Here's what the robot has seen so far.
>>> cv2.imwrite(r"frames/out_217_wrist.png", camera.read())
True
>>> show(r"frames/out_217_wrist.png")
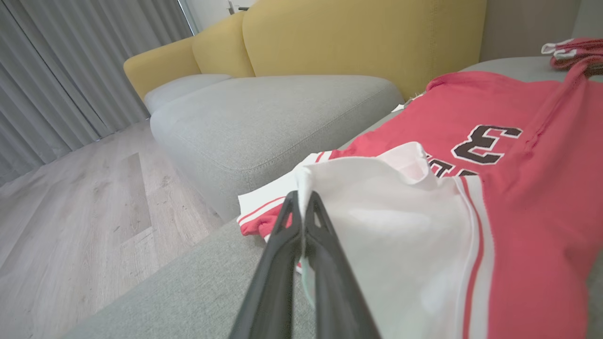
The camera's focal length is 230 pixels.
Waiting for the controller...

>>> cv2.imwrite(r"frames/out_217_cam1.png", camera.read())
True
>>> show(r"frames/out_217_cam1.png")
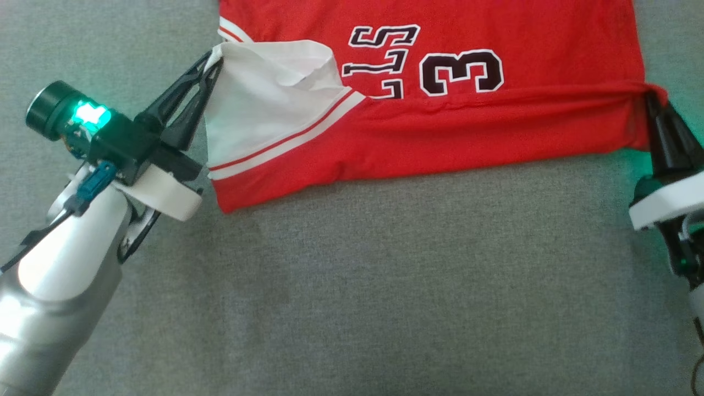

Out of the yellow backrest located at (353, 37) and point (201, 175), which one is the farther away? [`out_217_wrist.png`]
The yellow backrest located at (353, 37).
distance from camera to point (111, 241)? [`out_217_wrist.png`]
0.933 m.
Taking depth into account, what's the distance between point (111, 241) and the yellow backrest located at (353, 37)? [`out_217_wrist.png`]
1.216 m.
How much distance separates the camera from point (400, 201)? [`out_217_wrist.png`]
0.134 m.
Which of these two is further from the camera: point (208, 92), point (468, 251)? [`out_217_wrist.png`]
Point (208, 92).
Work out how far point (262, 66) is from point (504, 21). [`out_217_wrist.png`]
1.063 m.
